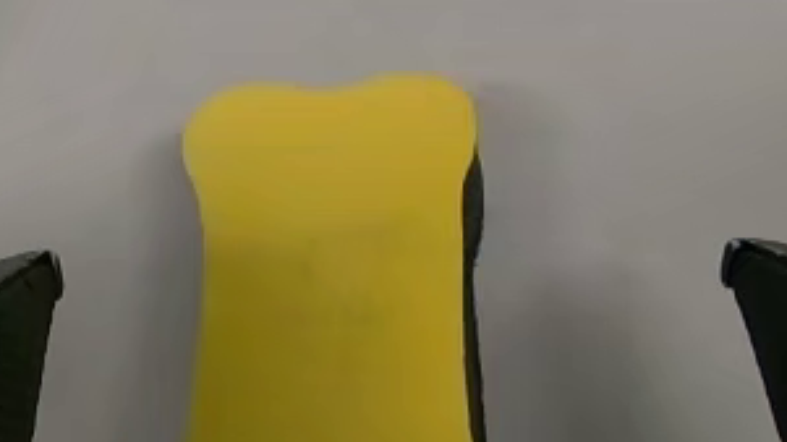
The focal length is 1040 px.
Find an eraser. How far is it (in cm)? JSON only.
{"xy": [338, 367], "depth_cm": 10.7}
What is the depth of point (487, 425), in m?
0.119
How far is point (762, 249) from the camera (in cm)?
9.7
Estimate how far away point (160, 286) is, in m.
0.134
